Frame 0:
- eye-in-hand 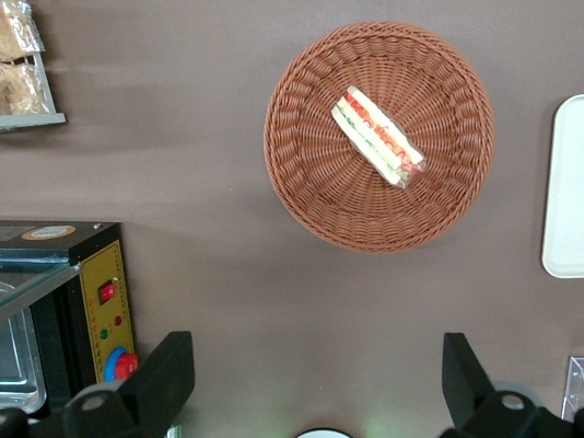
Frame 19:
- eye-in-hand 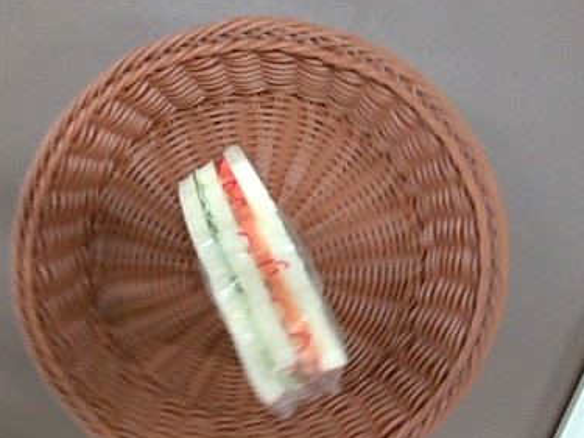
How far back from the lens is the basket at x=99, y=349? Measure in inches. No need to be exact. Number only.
16
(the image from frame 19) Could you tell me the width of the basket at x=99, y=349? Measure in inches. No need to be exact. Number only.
11
